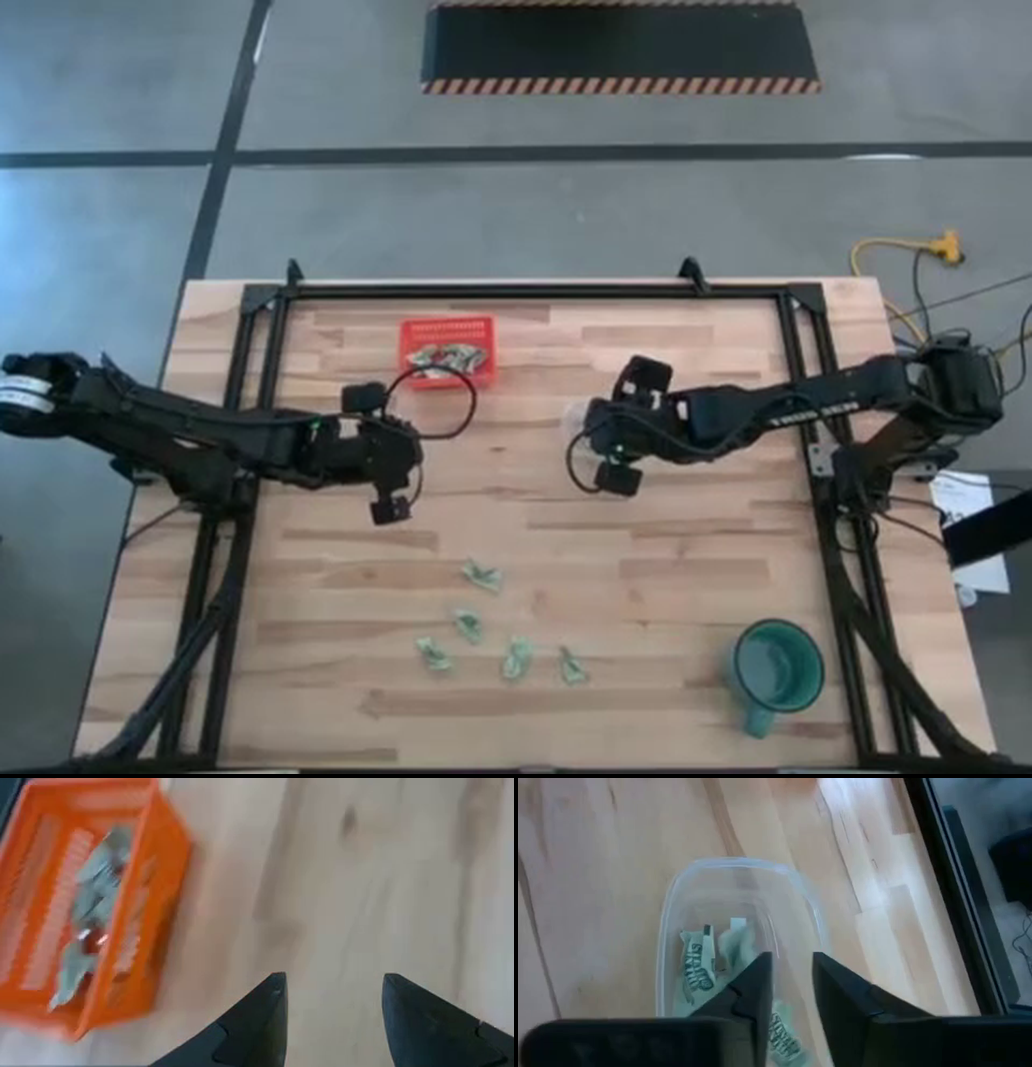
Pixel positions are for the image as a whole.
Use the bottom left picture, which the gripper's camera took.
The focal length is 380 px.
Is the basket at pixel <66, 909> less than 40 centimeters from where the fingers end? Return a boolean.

true

